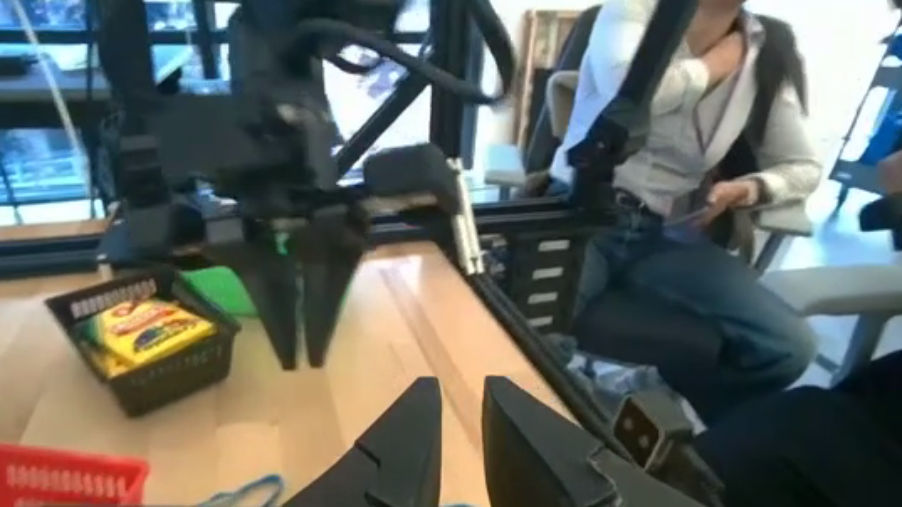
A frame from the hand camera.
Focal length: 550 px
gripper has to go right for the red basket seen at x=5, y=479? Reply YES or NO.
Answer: NO
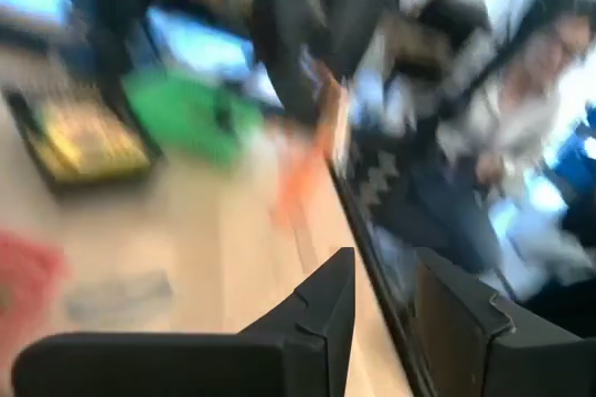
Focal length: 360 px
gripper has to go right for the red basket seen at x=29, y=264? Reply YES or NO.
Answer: NO
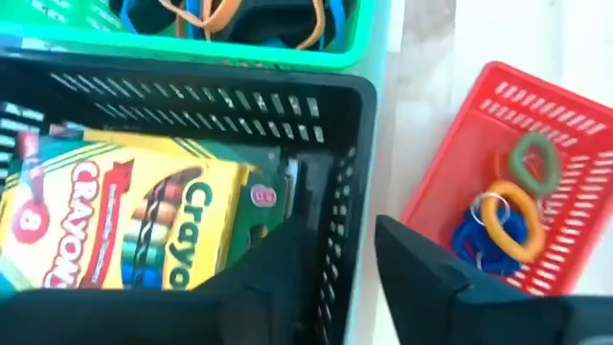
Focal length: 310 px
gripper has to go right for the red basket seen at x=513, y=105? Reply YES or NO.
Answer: YES
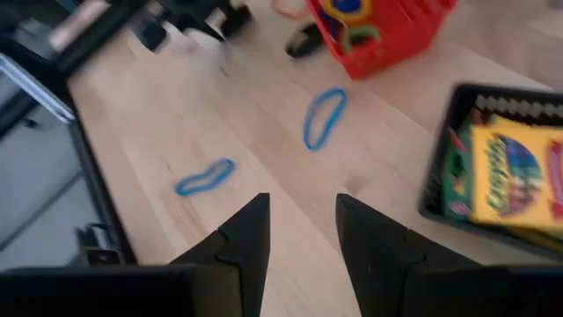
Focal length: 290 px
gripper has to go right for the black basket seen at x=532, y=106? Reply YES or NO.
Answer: YES
